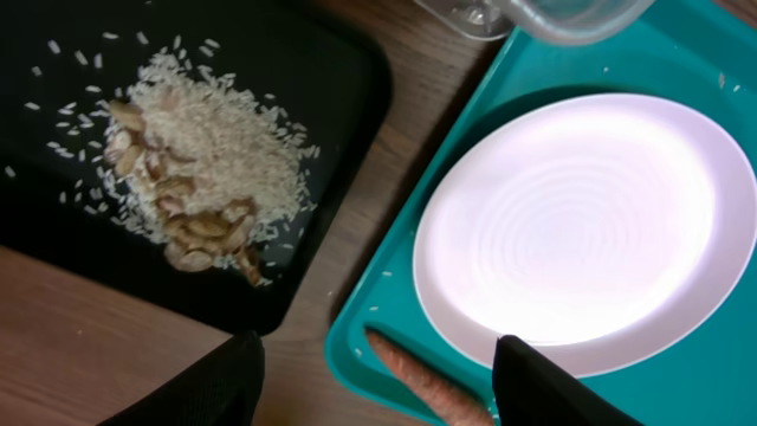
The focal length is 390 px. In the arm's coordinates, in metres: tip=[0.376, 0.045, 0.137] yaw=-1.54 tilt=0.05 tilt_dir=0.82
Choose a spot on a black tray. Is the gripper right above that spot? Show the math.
Black tray: pixel (321, 71)
Going straight down, the gripper lands at: (387, 171)
Offset right in the picture ≈ -0.035 m
Offset up in the picture ≈ 0.055 m
Picture right, in the arm's axes = (cos(yaw), sin(yaw)) = (cos(-1.54), sin(-1.54)) = (0.031, -1.000)
Picture up, in the arm's axes = (-sin(yaw), cos(yaw)) = (1.000, 0.031)
Move = offset right · picture right + offset up · picture up = -0.035 · (0.031, -1.000) + 0.055 · (1.000, 0.031) = (0.054, 0.037) m
Goal = tip + move = (0.376, 0.045) + (0.054, 0.037) = (0.430, 0.082) m
Distance to move = √(0.054² + 0.037²) = 0.065 m
Lined up (within 0.02 m)? 0.065 ≥ 0.02, so no
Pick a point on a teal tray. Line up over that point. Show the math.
Teal tray: pixel (698, 49)
Going straight down, the gripper lands at: (387, 171)
Offset right in the picture ≈ 0.150 m
Offset up in the picture ≈ 0.067 m
Picture right, in the arm's axes = (cos(yaw), sin(yaw)) = (cos(-1.54), sin(-1.54)) = (0.031, -1.000)
Picture up, in the arm's axes = (-sin(yaw), cos(yaw)) = (1.000, 0.031)
Move = offset right · picture right + offset up · picture up = 0.150 · (0.031, -1.000) + 0.067 · (1.000, 0.031) = (0.072, -0.148) m
Goal = tip + move = (0.376, 0.045) + (0.072, -0.148) = (0.448, -0.103) m
Distance to move = √(0.072² + (-0.148)²) = 0.165 m
Lined up before the move (within 0.02 m)? 0.165 ≥ 0.02, so no
